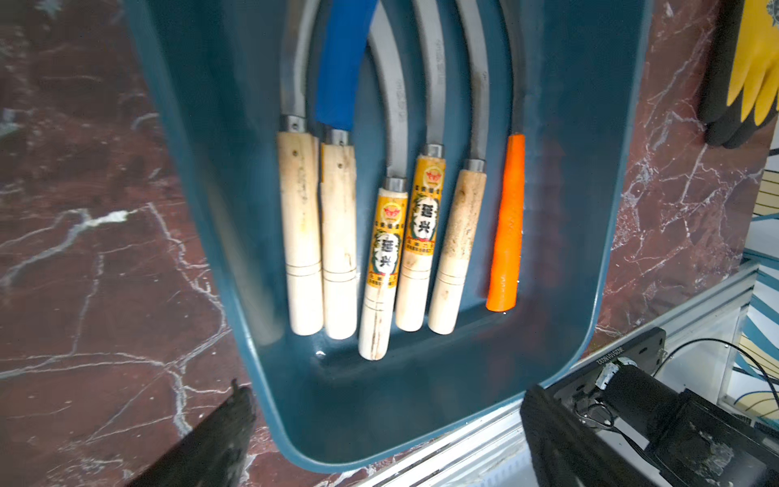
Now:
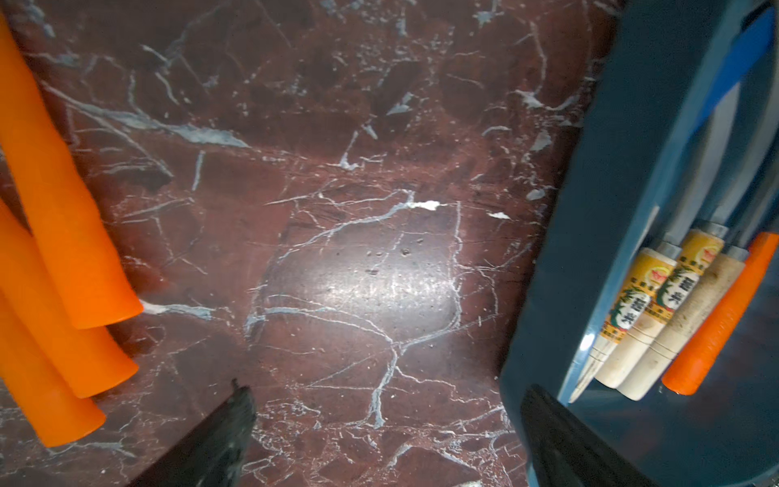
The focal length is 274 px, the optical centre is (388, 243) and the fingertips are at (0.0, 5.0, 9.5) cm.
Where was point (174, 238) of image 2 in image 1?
out of view
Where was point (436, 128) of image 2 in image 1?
[69, 137]
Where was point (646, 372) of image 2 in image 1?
[443, 304]
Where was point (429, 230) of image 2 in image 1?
[132, 242]
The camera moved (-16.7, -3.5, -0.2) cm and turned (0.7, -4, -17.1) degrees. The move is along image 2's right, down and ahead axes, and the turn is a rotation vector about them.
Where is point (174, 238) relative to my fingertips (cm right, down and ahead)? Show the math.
In image 1: out of view, so can't triangulate
Estimated depth ~ 15.9 cm
Right of the camera = (x - centre x) * depth / focal length = (174 - 388) * 15.9 / 274 = -12.4 cm
Down from the camera = (y - centre y) * depth / focal length = (238 - 243) * 15.9 / 274 = -0.3 cm
Offset = (right, down, depth) - fingertips = (-12.4, -0.3, 15.9) - (0.0, 5.0, 9.5) = (-12.4, -5.3, 6.4) cm
Between the fingers? no
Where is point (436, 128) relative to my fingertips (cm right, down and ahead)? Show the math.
In image 1: (69, 137)
Lens distortion: small
Corrected for the turn = (69, 137) rotated by (-0.7, 4, 17.1) degrees = (152, 68)
Disparity in x = 152 - 436 = -284 px
Pixels from centre = 152 - 388 = -236 px
Depth = (focal length * move right - pixels from centre * move ahead) / disparity = (274 * (-16.7) - (-236) * (-0.2)) / (-284) = (-4575.8 - 47.2) / (-284) = -4623 / (-284) = 16.3 cm
Right of the camera ~ 2.8 cm
Down from the camera ~ -6.4 cm
Offset = (right, down, depth) - fingertips = (2.8, -6.4, 16.3) - (0.0, 5.0, 9.5) = (2.8, -11.4, 6.8) cm
Between the fingers? no
